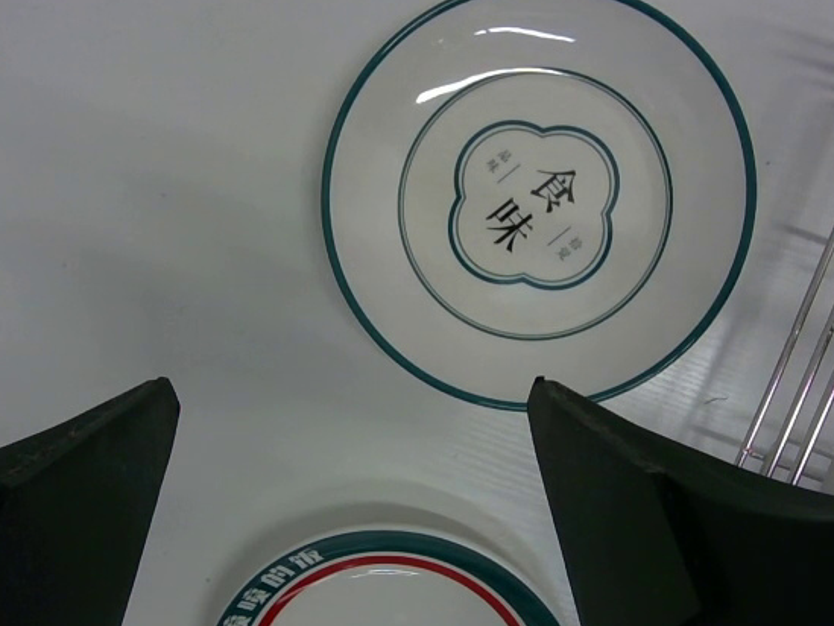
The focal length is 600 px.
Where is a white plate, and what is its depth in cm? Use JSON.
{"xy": [541, 167], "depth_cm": 29.1}
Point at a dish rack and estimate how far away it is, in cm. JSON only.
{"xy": [773, 459], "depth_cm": 29.4}
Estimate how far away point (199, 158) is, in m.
0.307
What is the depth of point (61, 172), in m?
0.313
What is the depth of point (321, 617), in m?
0.310
